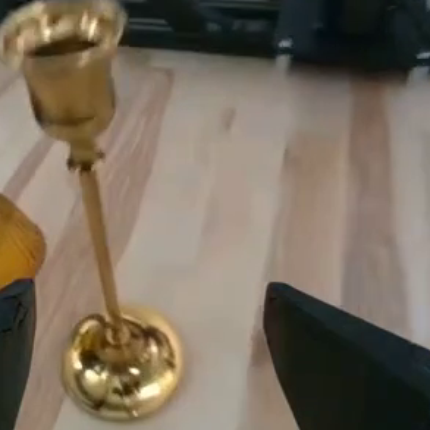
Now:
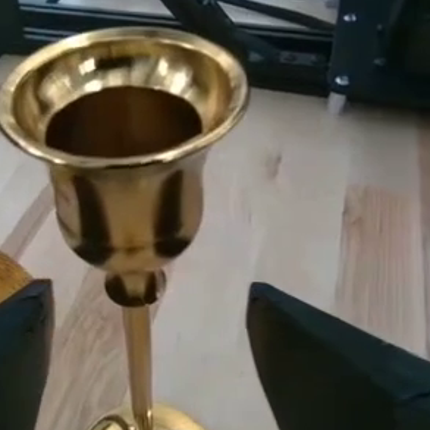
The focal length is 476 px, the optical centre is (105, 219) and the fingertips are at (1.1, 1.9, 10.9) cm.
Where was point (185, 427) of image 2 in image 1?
[154, 321]
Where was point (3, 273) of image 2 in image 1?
[3, 212]
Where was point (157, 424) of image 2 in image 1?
[129, 314]
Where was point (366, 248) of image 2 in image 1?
[300, 181]
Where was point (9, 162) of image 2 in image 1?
[5, 125]
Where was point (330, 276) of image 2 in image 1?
[270, 207]
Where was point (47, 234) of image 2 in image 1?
[39, 182]
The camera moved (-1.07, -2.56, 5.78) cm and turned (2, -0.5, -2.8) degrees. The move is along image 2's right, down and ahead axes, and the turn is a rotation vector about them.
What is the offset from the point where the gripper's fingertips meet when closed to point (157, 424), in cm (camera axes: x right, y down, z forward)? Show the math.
Match in image 1: (129, 314)
Lens distortion: small
Without the rotation = (129, 314) rotated by (-2, 0.5, 2.8) degrees = (128, 333)
Disparity in y = 333 - 424 = -91 px
Pixels from centre = 333 - 219 = 114 px
Depth = (focal length × move down - pixels from centre × move ahead) / disparity = (476 × (-2.56) - 114 × 5.78) / (-91) = (-1218.56 - 658.92) / (-91) = -1877.48 / (-91) = 20.6 cm
Right of the camera = (x - centre x) × depth / focal length = (157 - 105) × 20.6 / 476 = 2.3 cm
Down from the camera = (y - centre y) × depth / focal length = (424 - 219) × 20.6 / 476 = 8.9 cm
Offset = (right, down, depth) - fingertips = (2.3, 8.9, 20.6) - (1.1, 1.9, 10.9) = (1.2, 7.0, 9.7) cm
Would closing now pinch that exact spot? no
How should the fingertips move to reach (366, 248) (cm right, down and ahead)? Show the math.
Match in image 1: (300, 181)
Lens distortion: small
Without the rotation = (300, 181) rotated by (-2, 0.5, 2.8) degrees = (306, 207)
Disparity in x = 306 - 366 = -60 px
Pixels from centre = 306 - 105 = 201 px
Depth = (focal length × move right - pixels from centre × move ahead) / disparity = (476 × (-1.07) - 201 × 5.78) / (-60) = (-509.32 - 1161.78) / (-60) = -1671.1 / (-60) = 27.9 cm
Right of the camera = (x - centre x) × depth / focal length = (366 - 105) × 27.9 / 476 = 15.3 cm
Down from the camera = (y - centre y) × depth / focal length = (248 - 219) × 27.9 / 476 = 1.7 cm
Offset = (right, down, depth) - fingertips = (15.3, 1.7, 27.9) - (1.1, 1.9, 10.9) = (14.2, -0.2, 17.0) cm
Would closing now pinch that exact spot? no
